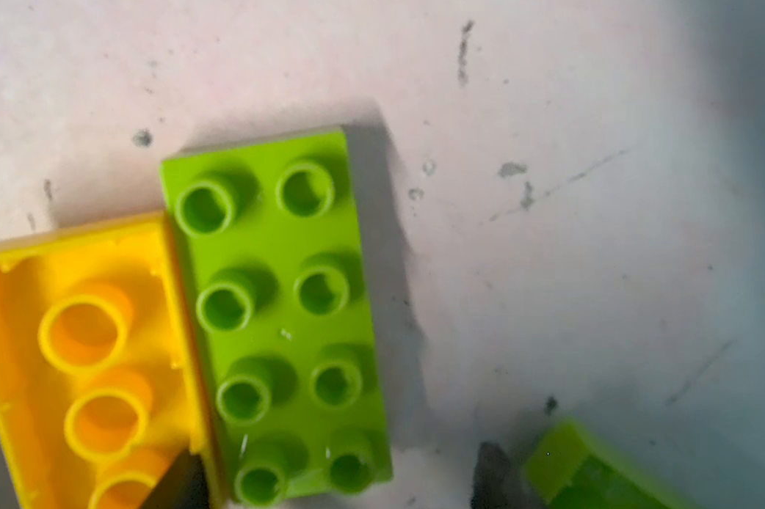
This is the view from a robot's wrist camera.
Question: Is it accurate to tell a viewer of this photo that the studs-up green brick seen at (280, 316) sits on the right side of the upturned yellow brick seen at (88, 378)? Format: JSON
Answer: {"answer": "yes"}

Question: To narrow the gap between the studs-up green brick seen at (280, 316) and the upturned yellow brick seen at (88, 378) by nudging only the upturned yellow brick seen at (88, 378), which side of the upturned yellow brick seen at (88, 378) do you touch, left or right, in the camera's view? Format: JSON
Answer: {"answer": "left"}

